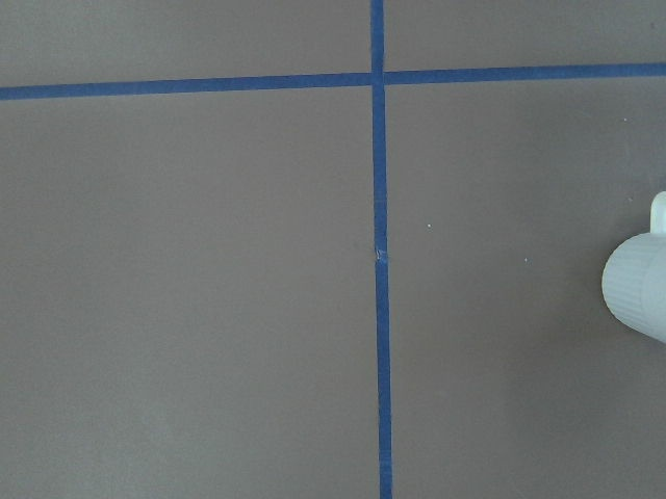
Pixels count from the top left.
### If you stretched a string from the spot at pixel (49, 318) straight to the spot at pixel (385, 424), how long would it be?
0.282 meters

### how far away is the spot at pixel (321, 409) from the camera in this shot
0.384 meters

### Depth estimate for the spot at pixel (49, 318), please.
0.388 meters

### Calculate the distance from the spot at pixel (82, 201) to the spot at pixel (13, 55).
0.127 meters

### Give me the direct distance from the spot at pixel (581, 439) to the spot at pixel (321, 409).
0.205 meters

